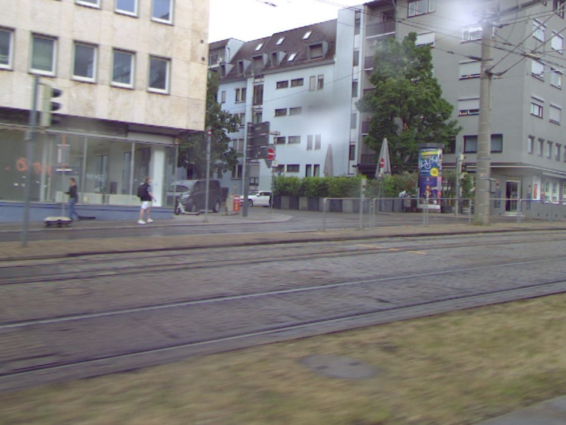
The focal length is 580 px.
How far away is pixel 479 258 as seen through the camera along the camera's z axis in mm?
10906

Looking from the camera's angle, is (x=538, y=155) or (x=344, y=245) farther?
(x=538, y=155)

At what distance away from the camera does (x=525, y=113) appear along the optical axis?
42896 mm

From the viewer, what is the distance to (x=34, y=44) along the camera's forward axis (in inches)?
774

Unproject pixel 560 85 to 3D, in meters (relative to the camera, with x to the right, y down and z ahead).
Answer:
(21.76, -9.78, 48.09)

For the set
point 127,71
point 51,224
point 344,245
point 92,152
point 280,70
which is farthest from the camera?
point 280,70

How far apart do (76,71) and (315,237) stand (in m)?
12.2

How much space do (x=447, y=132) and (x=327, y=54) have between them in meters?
15.4

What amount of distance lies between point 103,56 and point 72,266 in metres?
14.5

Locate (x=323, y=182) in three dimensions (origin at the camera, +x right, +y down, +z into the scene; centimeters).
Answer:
(263, -197, 3871)

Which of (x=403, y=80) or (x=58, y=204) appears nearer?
(x=58, y=204)

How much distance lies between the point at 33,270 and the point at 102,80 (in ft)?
47.2

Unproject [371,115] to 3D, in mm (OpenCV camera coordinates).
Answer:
(6336, -6834, 42662)

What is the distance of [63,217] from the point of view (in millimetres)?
18776

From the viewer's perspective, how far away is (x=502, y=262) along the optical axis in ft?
35.0

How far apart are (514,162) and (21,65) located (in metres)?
34.2

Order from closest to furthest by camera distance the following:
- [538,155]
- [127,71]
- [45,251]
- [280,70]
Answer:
[45,251], [127,71], [538,155], [280,70]

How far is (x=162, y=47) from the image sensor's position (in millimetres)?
22643

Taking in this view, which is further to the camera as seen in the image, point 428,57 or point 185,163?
point 185,163

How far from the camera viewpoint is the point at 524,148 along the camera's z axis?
141 ft

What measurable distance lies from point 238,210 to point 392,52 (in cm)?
1981

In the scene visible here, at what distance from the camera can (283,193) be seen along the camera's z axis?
4263cm

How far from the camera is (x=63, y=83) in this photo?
795 inches
